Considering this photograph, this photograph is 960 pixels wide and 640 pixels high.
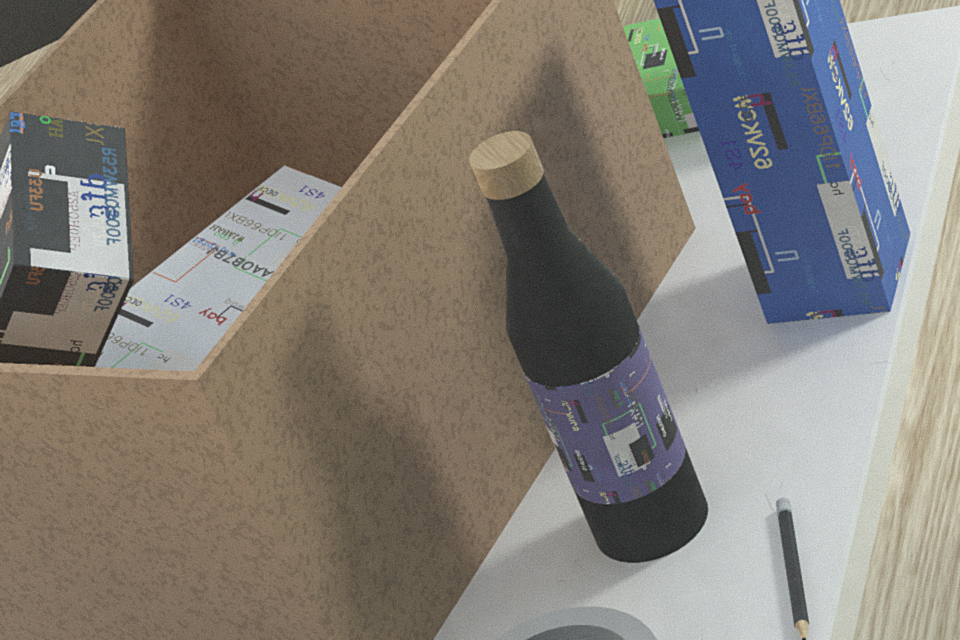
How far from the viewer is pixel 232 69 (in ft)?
5.02

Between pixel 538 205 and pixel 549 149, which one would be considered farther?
pixel 549 149

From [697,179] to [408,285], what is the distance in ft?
1.10

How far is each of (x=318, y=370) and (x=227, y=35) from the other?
42.6 cm

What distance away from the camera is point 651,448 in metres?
1.19

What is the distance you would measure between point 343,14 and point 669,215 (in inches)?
8.99

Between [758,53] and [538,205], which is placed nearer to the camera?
[538,205]

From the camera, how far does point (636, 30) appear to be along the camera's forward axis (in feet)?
5.23

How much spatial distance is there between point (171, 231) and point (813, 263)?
415mm

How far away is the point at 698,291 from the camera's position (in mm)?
1391

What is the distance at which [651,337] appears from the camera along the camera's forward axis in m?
1.37

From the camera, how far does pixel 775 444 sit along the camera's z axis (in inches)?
49.49

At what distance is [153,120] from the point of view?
1.49 m

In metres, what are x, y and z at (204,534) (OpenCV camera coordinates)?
(-0.129, 0.100, 1.148)

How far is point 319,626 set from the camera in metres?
1.15

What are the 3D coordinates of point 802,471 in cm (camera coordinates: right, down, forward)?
(16.2, 7.6, 123.2)

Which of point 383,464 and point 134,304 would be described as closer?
point 383,464

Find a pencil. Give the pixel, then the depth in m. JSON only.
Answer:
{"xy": [792, 567], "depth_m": 1.167}
